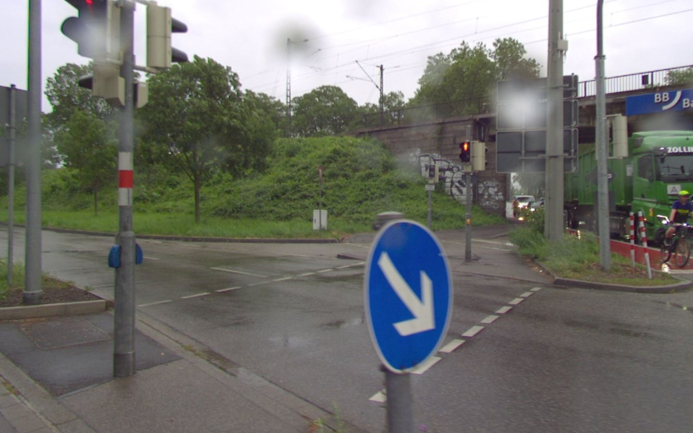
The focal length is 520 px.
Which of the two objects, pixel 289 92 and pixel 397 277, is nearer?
pixel 397 277

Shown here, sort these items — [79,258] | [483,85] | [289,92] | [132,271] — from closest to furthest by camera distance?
[132,271] → [79,258] → [289,92] → [483,85]

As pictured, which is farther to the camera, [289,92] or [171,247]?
[289,92]

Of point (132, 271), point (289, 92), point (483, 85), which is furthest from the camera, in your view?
point (483, 85)

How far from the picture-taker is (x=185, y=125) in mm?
24301

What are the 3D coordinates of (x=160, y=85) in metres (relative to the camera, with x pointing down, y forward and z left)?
(-6.33, 26.31, 9.13)

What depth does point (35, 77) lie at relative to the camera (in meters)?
7.00

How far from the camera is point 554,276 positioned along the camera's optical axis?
33.4ft

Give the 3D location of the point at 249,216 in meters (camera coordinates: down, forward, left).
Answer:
(-0.03, 29.94, 5.39)

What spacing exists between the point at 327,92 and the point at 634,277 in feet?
234

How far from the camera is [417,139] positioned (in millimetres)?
33614

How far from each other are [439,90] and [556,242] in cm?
4650

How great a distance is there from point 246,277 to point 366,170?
72.4 ft

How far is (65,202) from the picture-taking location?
56.7 m

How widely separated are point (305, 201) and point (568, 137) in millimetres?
19394

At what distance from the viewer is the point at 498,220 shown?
2869 cm

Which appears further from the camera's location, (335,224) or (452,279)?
(335,224)

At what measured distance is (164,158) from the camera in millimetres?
25973

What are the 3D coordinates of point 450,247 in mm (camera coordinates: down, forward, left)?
(1138, 19063, -3846)

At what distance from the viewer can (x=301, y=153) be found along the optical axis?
121 ft

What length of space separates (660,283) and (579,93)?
622cm

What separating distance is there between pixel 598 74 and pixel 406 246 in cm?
1108

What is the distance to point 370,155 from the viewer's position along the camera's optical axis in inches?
1331
